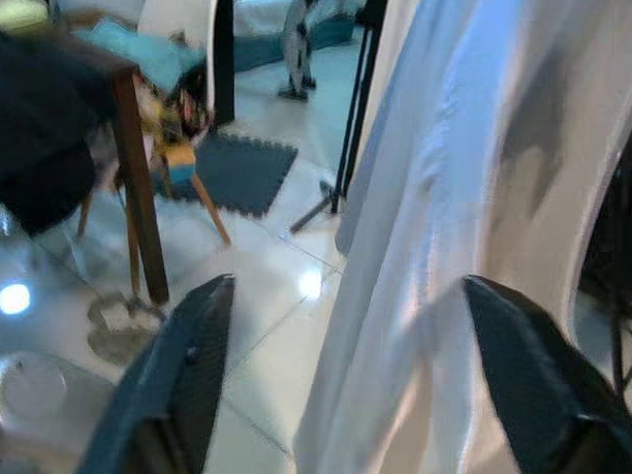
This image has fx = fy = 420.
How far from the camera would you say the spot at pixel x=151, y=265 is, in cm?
That's 110 centimeters.
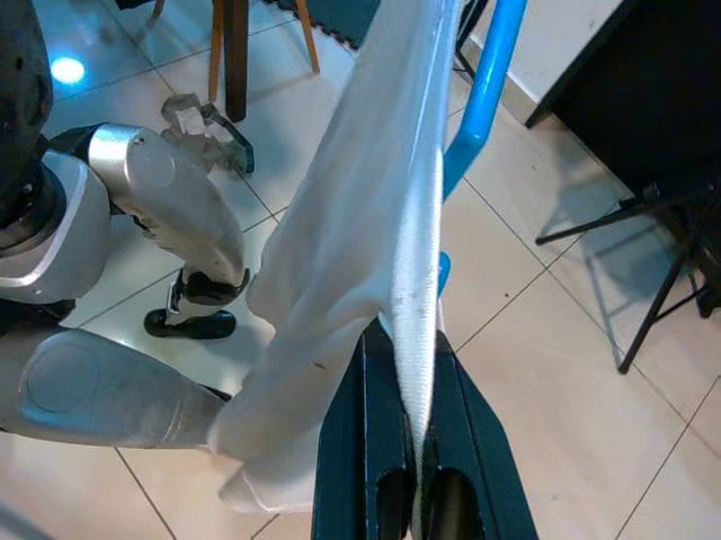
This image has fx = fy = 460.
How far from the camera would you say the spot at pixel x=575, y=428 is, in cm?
That's 93 centimeters.
